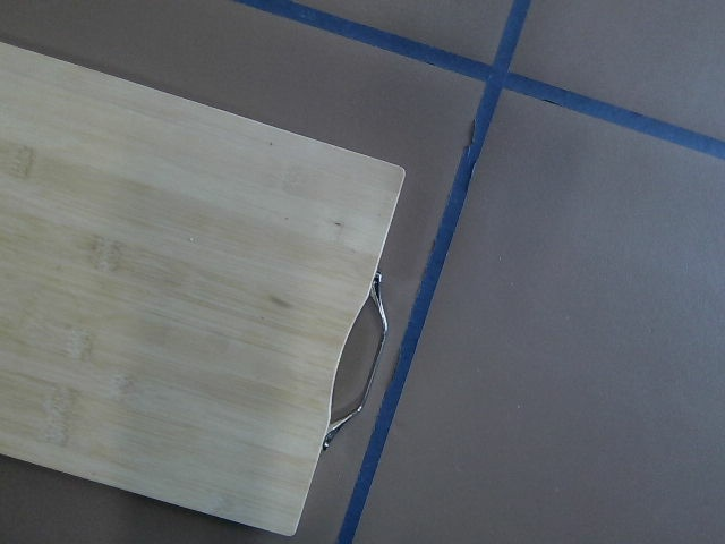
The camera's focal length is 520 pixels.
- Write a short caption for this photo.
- Wooden board beside crossed blue tape
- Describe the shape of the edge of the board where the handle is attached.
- It is mostly straight with a shallow inward curve in the middle.
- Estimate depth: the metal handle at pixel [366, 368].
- 334 millimeters.
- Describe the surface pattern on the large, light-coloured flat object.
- Streaky wood grain with darker patches
